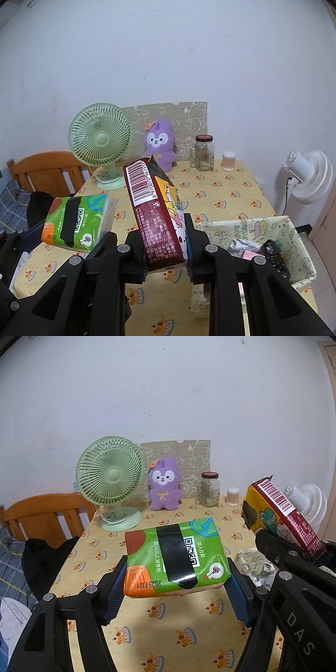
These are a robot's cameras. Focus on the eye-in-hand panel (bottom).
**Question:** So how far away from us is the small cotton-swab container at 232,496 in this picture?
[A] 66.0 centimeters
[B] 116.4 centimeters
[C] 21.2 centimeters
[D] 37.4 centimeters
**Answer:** A

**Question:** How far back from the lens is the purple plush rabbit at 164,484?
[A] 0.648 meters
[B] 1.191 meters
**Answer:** A

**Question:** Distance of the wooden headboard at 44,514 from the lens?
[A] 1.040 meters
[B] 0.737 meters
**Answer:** B

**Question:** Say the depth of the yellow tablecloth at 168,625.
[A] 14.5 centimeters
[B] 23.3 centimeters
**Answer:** B

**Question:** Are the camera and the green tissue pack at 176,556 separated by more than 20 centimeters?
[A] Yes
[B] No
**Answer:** B

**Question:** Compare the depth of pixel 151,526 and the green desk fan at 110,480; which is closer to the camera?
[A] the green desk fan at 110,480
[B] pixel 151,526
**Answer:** A

